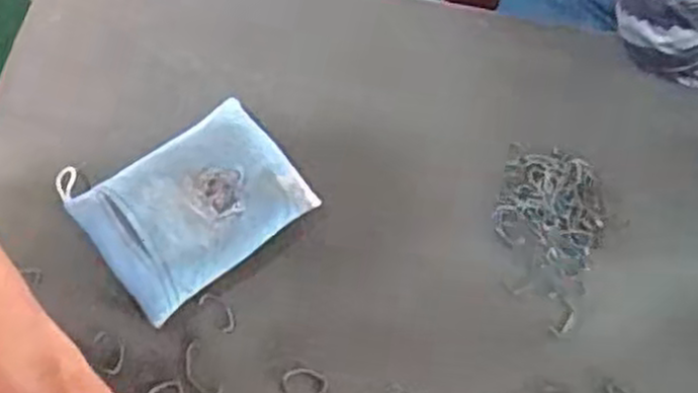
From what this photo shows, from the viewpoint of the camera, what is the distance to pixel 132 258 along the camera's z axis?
0.570m

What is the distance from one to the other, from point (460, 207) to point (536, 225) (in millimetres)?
64

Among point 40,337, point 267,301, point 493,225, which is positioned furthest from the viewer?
point 493,225

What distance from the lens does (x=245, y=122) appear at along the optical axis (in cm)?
63.6

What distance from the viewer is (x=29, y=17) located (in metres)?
0.680

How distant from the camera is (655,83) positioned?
754mm

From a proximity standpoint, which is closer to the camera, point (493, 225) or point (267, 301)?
point (267, 301)

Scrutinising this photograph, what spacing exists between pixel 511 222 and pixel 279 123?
8.46 inches

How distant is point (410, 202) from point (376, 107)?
9.7 centimetres

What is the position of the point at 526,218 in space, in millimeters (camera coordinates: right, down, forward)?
(148, 17, 670)

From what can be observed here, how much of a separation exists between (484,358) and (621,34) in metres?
0.357

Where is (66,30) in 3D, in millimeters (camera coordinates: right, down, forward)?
(-262, -153, 687)

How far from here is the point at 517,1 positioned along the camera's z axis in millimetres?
943

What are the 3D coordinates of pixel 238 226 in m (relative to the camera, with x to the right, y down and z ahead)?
(-0.086, 0.023, 0.591)

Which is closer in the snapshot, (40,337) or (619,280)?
(40,337)

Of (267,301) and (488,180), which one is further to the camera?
(488,180)

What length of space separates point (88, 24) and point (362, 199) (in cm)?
30.4

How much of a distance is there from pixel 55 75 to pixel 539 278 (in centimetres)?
46.0

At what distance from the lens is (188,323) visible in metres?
0.584

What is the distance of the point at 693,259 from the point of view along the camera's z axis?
27.21 inches

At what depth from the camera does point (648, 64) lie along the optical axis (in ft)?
2.472

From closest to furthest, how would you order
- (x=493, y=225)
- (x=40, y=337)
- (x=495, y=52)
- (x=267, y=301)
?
(x=40, y=337)
(x=267, y=301)
(x=493, y=225)
(x=495, y=52)

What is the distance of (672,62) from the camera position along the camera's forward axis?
0.744 meters
